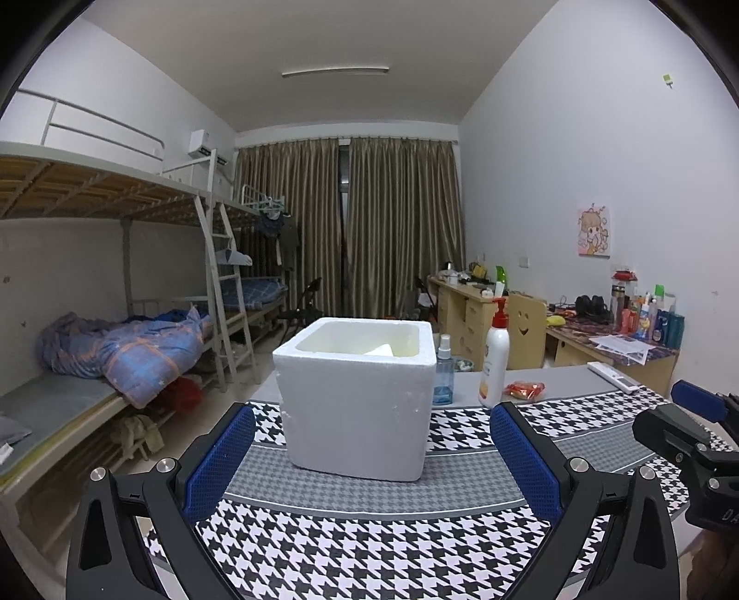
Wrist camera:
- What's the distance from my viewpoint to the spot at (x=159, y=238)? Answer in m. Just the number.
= 2.20
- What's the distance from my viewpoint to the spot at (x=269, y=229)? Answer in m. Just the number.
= 2.79
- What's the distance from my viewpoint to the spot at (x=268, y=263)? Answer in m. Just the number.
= 3.81
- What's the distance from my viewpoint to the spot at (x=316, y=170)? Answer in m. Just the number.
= 3.55
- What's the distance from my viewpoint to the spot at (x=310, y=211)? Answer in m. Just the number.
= 3.68
